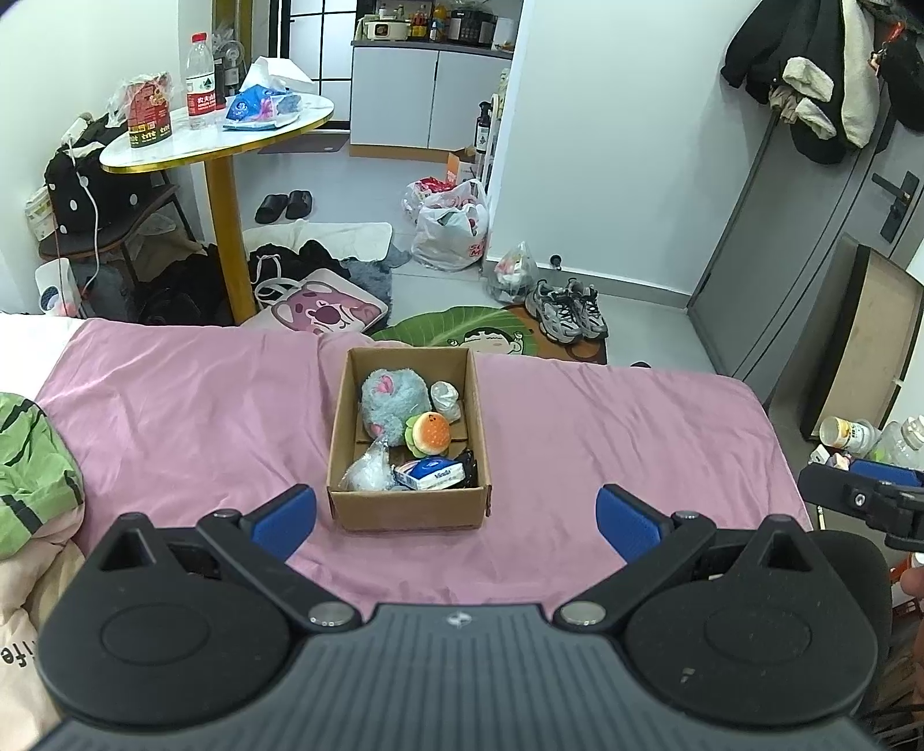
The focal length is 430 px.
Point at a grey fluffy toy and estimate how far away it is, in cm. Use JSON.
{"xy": [392, 394], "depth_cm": 48.6}
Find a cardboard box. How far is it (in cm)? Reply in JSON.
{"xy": [402, 509], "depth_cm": 39.0}
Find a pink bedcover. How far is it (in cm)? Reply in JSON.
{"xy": [178, 423], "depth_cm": 48.6}
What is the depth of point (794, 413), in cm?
66.5
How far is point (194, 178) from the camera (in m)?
1.214
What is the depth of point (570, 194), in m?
1.316
